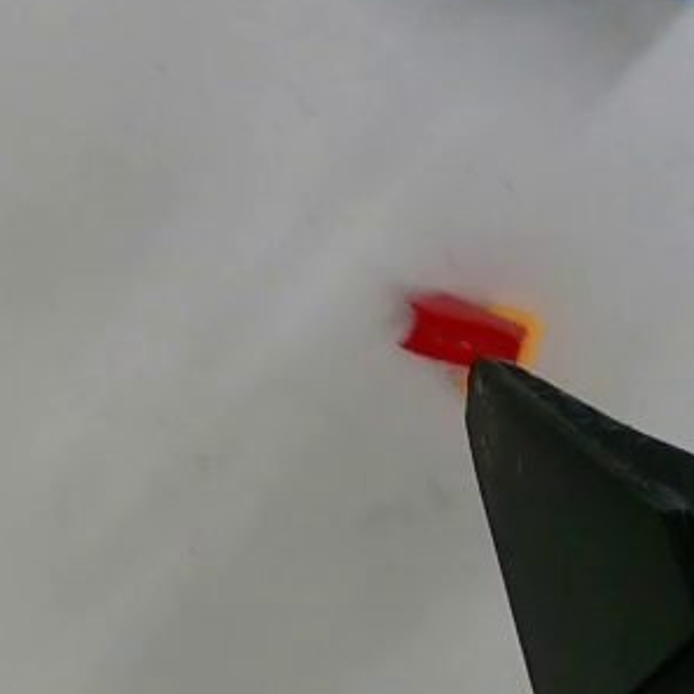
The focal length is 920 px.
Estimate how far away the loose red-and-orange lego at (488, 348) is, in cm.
29.2
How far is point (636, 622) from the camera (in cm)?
9.1
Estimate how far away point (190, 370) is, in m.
0.323
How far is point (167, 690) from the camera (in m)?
0.373
